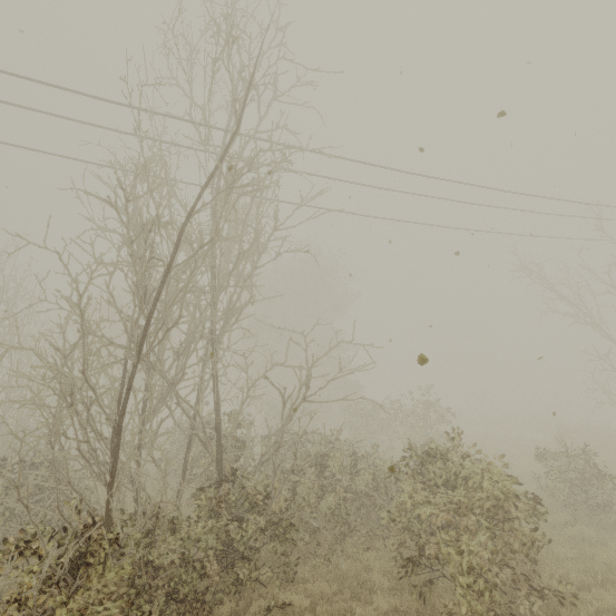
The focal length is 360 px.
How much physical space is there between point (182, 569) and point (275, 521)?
6.44ft

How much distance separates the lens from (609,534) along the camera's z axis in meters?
9.50

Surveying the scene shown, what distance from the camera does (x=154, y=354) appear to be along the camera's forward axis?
23.5 ft

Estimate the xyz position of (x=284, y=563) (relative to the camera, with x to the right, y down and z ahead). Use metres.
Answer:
(-0.50, 5.33, 7.13)

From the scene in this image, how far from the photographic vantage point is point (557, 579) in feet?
25.6

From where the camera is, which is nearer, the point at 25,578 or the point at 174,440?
the point at 25,578

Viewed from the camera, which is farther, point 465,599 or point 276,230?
point 276,230

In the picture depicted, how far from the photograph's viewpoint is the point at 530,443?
2538 centimetres

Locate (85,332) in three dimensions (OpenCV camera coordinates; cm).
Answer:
(-316, 36, 486)

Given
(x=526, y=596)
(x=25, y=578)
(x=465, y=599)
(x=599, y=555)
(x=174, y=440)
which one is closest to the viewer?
(x=25, y=578)

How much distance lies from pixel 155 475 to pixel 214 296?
13565 mm

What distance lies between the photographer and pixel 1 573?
412 cm

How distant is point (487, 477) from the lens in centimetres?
660

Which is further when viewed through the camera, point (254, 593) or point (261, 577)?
point (254, 593)

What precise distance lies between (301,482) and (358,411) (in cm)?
1386

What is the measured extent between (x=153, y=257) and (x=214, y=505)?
542 cm

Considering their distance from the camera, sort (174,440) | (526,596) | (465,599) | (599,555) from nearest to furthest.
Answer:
(465,599) < (526,596) < (599,555) < (174,440)

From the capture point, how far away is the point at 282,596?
643cm

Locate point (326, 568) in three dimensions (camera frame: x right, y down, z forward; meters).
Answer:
(0.43, 6.11, 8.06)

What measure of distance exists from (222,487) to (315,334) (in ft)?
94.6

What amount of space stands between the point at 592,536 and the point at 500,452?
11741 millimetres
